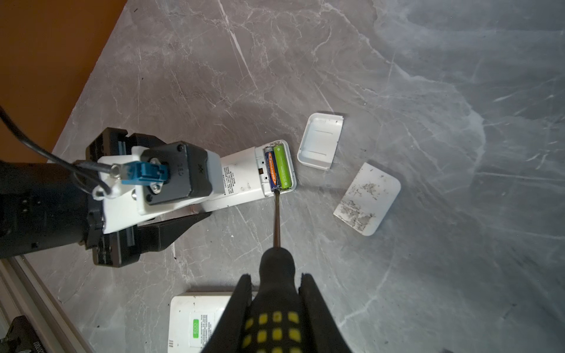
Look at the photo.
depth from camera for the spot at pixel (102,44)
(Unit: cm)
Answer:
Depth: 51.1 cm.
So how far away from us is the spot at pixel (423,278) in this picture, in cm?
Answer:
Its depth is about 15.6 cm.
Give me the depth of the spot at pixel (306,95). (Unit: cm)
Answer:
Approximately 23.9 cm.
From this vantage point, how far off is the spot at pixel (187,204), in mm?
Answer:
Depth: 134 mm.
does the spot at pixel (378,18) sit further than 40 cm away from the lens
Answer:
no
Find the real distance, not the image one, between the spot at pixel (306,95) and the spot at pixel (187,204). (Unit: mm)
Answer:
Straight line: 178 mm.
